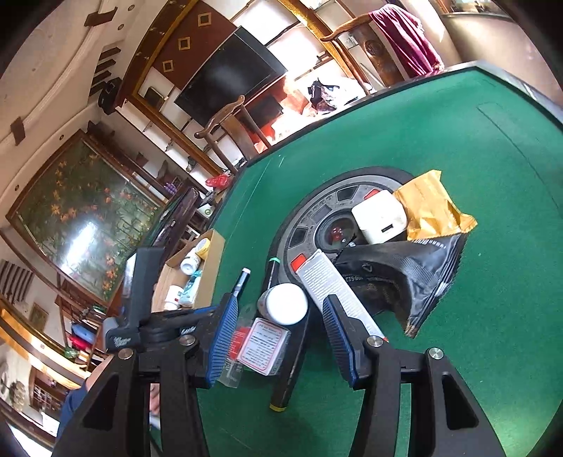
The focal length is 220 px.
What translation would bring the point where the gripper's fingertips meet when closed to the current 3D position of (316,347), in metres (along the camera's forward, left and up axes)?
(0.051, -0.034, -0.059)

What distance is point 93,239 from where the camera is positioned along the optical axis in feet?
7.037

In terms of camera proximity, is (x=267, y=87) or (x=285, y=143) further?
(x=267, y=87)

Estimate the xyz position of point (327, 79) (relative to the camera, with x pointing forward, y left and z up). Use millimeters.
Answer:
(1331, -398, 1318)

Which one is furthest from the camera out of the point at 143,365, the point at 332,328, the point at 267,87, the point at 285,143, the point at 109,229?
the point at 109,229

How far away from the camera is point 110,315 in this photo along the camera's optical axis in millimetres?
2034

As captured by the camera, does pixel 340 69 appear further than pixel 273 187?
Yes

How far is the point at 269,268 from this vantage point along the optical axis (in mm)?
290

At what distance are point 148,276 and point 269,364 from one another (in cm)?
13.6

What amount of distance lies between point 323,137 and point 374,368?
0.490m

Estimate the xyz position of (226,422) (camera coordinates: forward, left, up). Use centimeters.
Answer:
(17.8, 5.9, -20.4)

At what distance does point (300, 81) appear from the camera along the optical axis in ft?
5.414

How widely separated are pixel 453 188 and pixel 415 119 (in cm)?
18.9

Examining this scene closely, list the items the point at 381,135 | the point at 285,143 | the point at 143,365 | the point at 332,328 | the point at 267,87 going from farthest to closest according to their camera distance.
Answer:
the point at 267,87 > the point at 285,143 > the point at 381,135 > the point at 332,328 > the point at 143,365

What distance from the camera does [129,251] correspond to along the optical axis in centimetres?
254.6

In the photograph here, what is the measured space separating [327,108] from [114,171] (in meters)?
3.077

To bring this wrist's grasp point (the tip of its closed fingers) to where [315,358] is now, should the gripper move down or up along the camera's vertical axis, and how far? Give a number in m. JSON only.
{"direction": "down", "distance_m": 0.067}

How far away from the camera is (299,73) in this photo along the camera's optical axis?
5.197 ft

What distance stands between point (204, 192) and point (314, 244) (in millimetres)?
2942

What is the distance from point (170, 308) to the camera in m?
0.371

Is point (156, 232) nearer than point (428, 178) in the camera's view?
No

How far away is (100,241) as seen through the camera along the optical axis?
7.311 feet

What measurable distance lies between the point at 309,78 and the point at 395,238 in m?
2.123

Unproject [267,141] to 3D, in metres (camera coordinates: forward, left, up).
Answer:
(1.244, 0.065, 0.640)

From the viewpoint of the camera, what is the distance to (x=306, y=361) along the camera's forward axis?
0.581 feet

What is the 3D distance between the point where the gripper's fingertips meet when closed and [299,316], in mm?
43

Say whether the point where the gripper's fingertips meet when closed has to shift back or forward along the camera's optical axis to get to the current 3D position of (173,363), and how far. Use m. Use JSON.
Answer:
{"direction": "back", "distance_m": 0.069}
